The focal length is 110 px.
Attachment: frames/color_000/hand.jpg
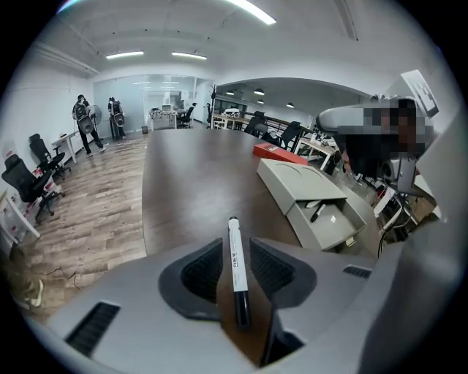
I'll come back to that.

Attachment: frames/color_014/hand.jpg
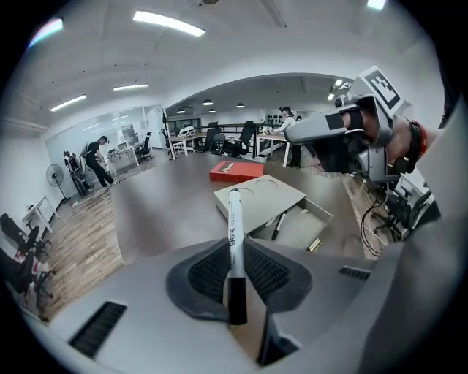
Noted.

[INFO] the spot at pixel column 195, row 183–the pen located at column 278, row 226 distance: 15.4 in
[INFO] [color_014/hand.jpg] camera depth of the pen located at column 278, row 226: 9.9 in
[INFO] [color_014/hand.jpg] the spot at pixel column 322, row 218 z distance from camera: 10.5 in
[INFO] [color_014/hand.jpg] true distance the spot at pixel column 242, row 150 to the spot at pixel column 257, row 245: 94.6 in
